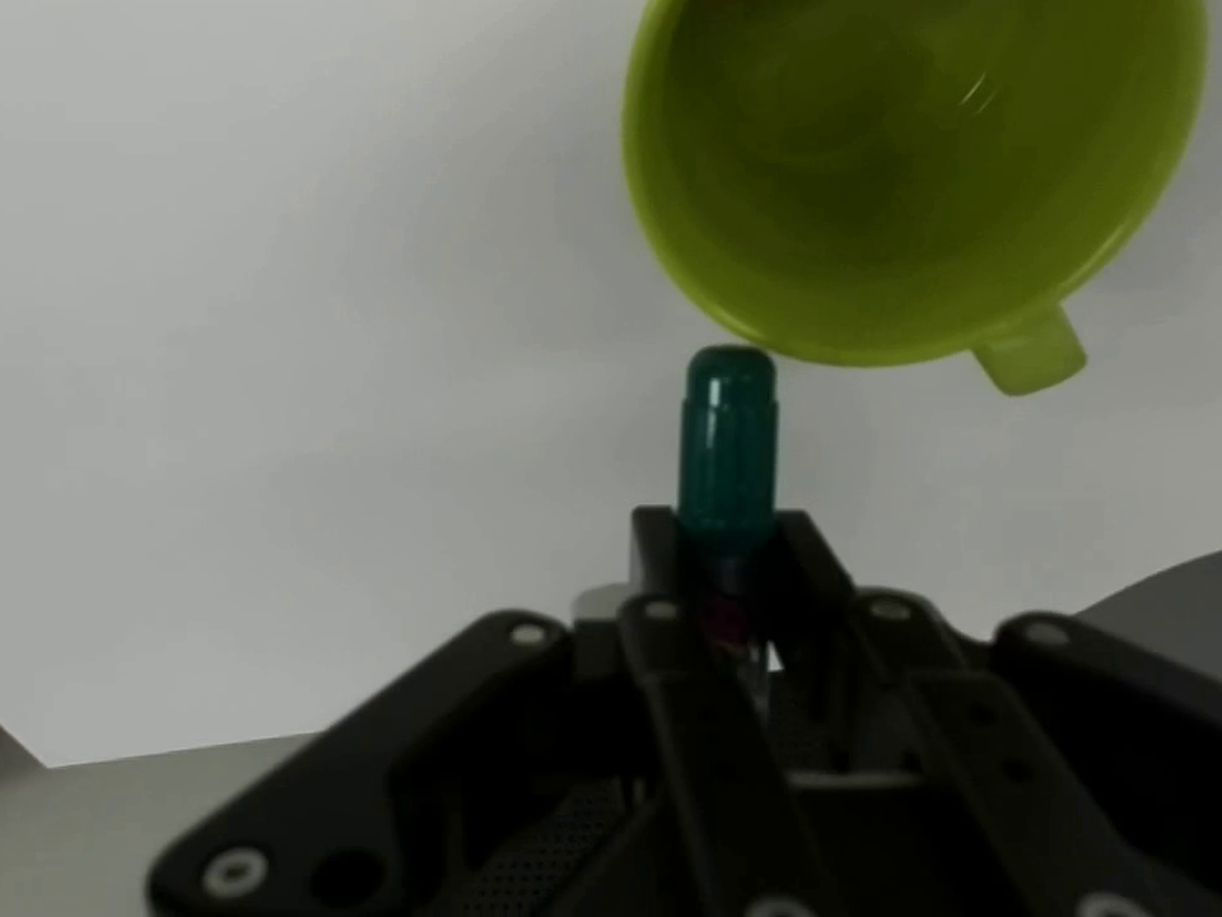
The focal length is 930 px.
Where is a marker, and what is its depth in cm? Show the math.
Pixel: (728, 446)
Edges: (723, 558), (732, 346)
Apparent size = sqrt((732 - 723)**2 + (558 - 346)**2) = 212 px
Real size ~ 3.6 cm
Distance = focal length * real size / apparent size = 930 * 3.6 / 212 = 15.8 cm
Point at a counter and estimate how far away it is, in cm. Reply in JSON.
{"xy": [248, 383], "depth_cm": 32.4}
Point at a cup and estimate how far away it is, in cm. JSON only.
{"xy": [909, 167], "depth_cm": 22.4}
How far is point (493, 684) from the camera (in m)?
0.11
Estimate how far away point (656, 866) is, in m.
0.08
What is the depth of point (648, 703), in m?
0.10
